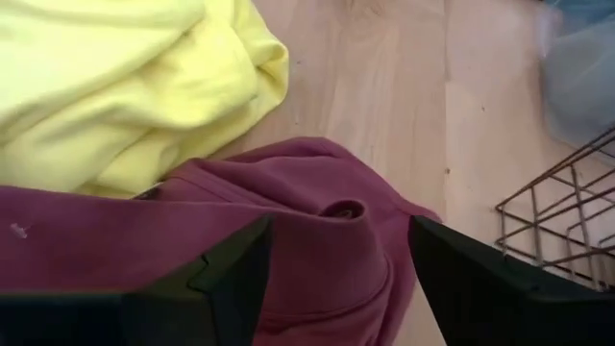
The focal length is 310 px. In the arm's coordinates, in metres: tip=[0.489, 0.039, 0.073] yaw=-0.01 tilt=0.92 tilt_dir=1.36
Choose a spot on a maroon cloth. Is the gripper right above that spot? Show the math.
Maroon cloth: at (84, 243)
Where the gripper would land: (340, 227)
Error right in the image ≈ -0.085 m
Error up in the image ≈ -0.007 m
Image right, in the arm's axes = (cos(yaw), sin(yaw)) = (cos(-0.01), sin(-0.01)) = (1.000, -0.010)
Image up, in the arm's axes = (-sin(yaw), cos(yaw)) = (0.010, 1.000)
Move = error right × image right + error up × image up = -0.085 × (1.000, -0.010) + (-0.007) × (0.010, 1.000) = (-0.085, -0.006) m
Target = tip + move = (0.489, 0.039) + (-0.085, -0.006) = (0.404, 0.033) m
Distance to move = √((-0.085)² + (-0.006)²) = 0.085 m
Lined up (within 0.02 m)? 0.085 ≥ 0.02, so no
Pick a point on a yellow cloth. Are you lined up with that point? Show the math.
Yellow cloth: at (141, 80)
Where the gripper would land: (340, 227)
Error right in the image ≈ -0.084 m
Error up in the image ≈ 0.064 m
Image right, in the arm's axes = (cos(yaw), sin(yaw)) = (cos(-0.01), sin(-0.01)) = (1.000, -0.010)
Image up, in the arm's axes = (-sin(yaw), cos(yaw)) = (0.010, 1.000)
Move = error right × image right + error up × image up = -0.084 × (1.000, -0.010) + 0.064 × (0.010, 1.000) = (-0.083, 0.065) m
Target = tip + move = (0.489, 0.039) + (-0.083, 0.065) = (0.406, 0.104) m
Distance to move = √((-0.083)² + 0.065²) = 0.105 m
Lined up (within 0.02 m)? 0.105 ≥ 0.02, so no
